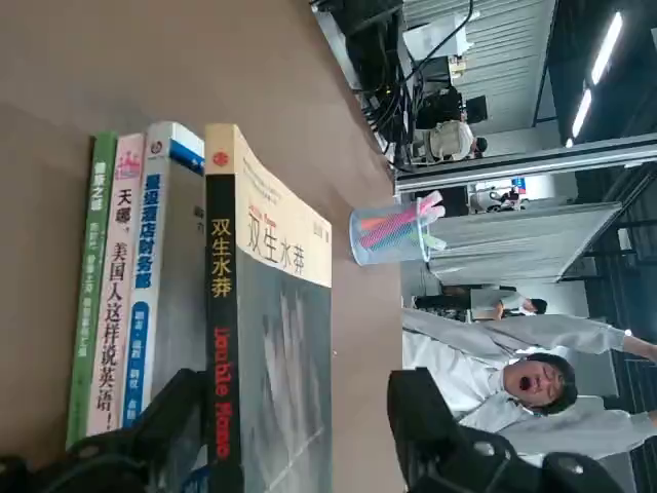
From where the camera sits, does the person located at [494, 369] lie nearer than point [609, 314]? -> Yes.
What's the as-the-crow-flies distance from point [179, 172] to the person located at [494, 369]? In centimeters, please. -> 119.7
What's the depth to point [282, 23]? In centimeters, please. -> 40.3
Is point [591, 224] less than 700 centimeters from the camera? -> Yes.
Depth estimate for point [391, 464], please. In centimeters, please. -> 64.9
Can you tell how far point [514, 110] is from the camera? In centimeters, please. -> 606.3
